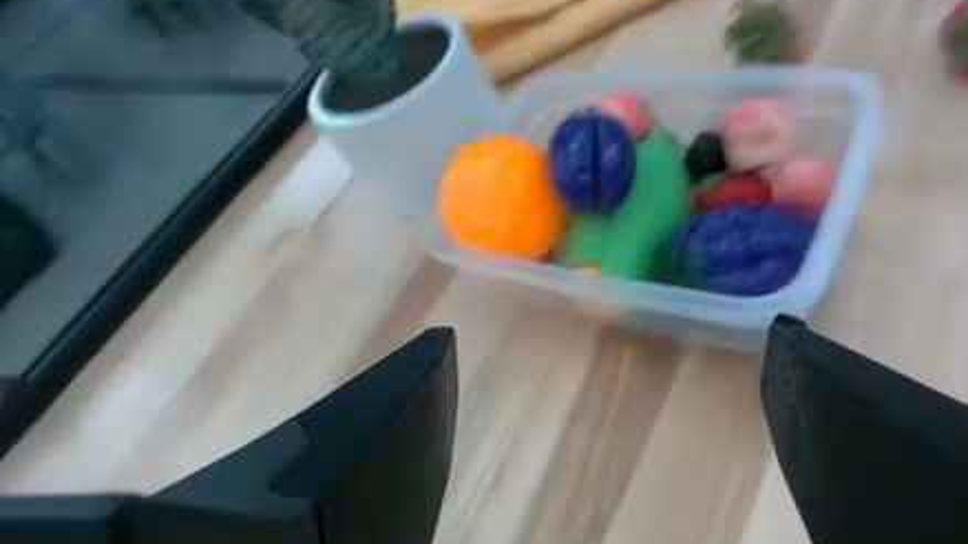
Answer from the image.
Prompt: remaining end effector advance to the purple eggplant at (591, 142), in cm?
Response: 16.6 centimetres.

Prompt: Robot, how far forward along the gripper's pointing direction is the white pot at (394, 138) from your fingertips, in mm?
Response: 262 millimetres.

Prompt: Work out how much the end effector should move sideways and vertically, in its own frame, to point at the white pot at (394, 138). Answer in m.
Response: Left by 0.084 metres, down by 0.025 metres.

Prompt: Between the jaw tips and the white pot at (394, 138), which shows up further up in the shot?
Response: The white pot at (394, 138).

